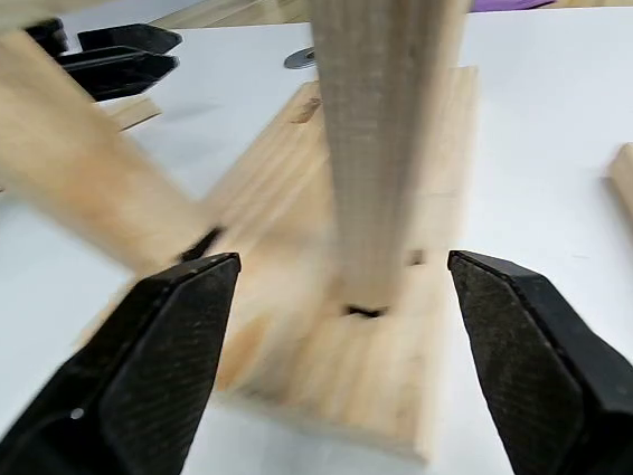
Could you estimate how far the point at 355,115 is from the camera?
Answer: 7.3 centimeters from the camera.
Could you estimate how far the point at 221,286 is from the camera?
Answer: 9.1 centimeters from the camera.
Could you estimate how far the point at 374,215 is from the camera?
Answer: 9.2 centimeters from the camera.
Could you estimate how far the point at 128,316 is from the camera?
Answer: 6.3 centimeters from the camera.
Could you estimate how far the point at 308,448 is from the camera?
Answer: 11.4 centimeters from the camera.
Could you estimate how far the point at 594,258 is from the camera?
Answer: 13.8 centimeters from the camera.
